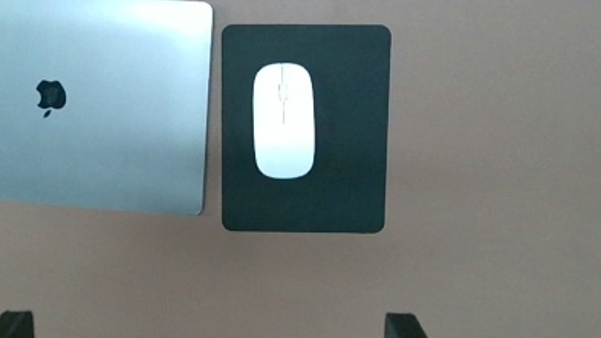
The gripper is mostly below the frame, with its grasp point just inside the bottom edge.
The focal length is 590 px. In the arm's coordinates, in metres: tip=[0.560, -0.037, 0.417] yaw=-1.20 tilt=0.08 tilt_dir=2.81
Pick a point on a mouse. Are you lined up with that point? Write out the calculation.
Mouse: at (282, 84)
Where the gripper would land: (260, 101)
Gap right in the picture: about 0.021 m
Gap up in the picture: about 0.016 m
Picture right, in the arm's axes = (cos(yaw), sin(yaw)) = (cos(-1.20), sin(-1.20)) = (0.362, -0.932)
Picture up, in the arm's axes = (-sin(yaw), cos(yaw)) = (0.932, 0.362)
Move = gap right * picture right + gap up * picture up = 0.021 * (0.362, -0.932) + 0.016 * (0.932, 0.362) = (0.023, -0.014) m
Goal = tip + move = (0.560, -0.037) + (0.023, -0.014) = (0.583, -0.051) m
Length of the move = sqrt(0.023^2 + (-0.014)^2) = 0.027 m
Lined up (within 0.02 m)? 0.027 >= 0.02, so no
